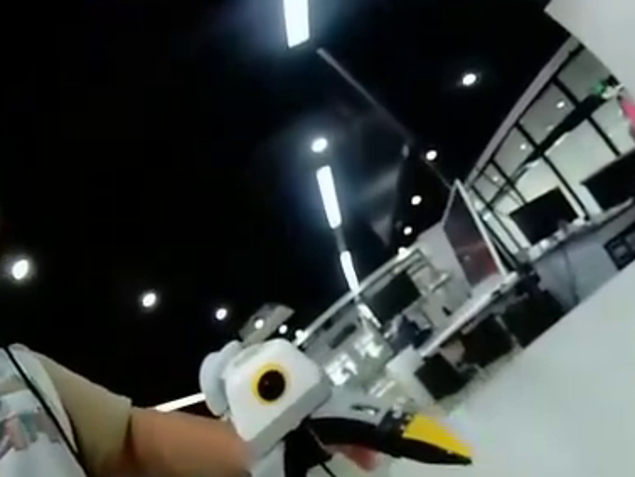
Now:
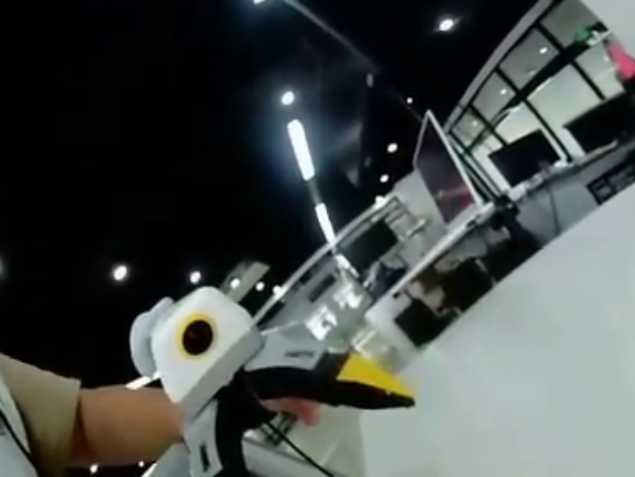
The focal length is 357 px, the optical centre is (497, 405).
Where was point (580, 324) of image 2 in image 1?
[592, 398]
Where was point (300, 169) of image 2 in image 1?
[327, 216]
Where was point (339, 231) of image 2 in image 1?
[362, 280]
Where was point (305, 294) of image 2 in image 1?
[327, 340]
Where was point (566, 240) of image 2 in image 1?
[587, 307]
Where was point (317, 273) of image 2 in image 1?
[339, 321]
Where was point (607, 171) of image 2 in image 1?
[623, 229]
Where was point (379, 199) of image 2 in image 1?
[402, 251]
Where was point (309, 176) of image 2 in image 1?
[335, 224]
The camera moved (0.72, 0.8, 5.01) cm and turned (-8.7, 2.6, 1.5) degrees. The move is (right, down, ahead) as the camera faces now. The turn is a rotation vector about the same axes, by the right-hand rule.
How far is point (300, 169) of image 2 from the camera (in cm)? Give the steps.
Same point in image 1: (327, 216)
Lens distortion: too large to triangulate
Depth by eye ≈ 239.9 cm
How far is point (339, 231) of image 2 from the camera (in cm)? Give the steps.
Same point in image 1: (362, 280)
Lens distortion: too large to triangulate
Depth by eye ≈ 385.8 cm
